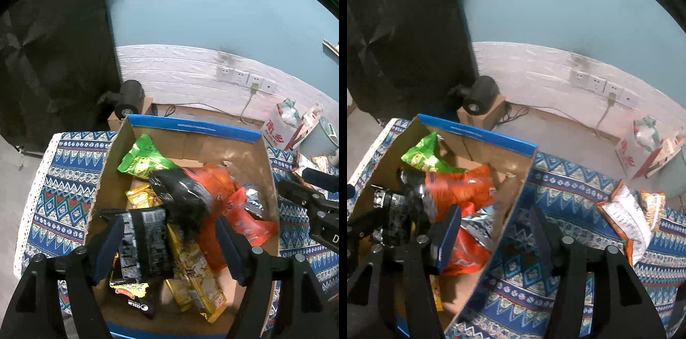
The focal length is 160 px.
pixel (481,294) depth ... 199 mm
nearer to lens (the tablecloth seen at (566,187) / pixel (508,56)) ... The tablecloth seen at (566,187)
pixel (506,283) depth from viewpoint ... 207 mm
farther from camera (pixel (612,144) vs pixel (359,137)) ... Pixel (359,137)
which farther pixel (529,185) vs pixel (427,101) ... Pixel (427,101)
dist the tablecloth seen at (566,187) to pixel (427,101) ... 631 mm
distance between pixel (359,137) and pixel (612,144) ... 1958 mm
